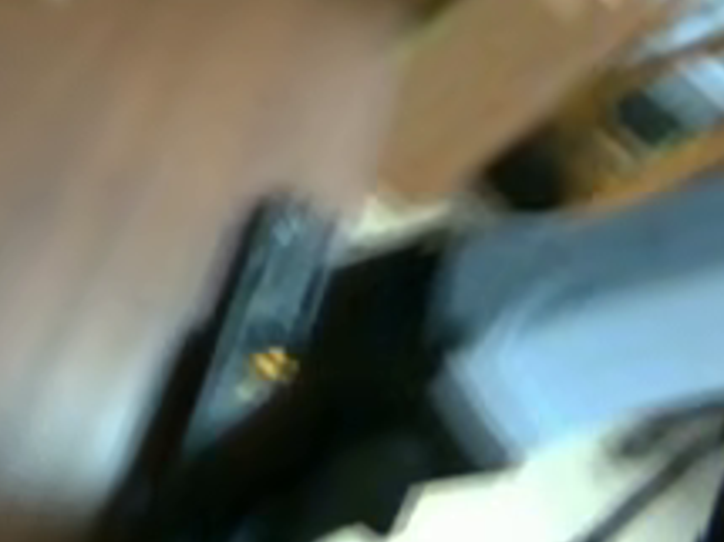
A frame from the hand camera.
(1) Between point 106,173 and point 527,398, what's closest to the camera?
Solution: point 527,398
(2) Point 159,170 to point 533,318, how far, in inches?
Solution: 11.0
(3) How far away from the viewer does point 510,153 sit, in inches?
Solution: 85.2
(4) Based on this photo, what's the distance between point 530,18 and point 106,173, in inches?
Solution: 43.6
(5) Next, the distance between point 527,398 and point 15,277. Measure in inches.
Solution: 9.2
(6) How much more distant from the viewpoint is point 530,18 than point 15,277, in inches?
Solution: 42.3
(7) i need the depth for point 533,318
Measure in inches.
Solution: 13.8
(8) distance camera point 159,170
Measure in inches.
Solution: 22.5
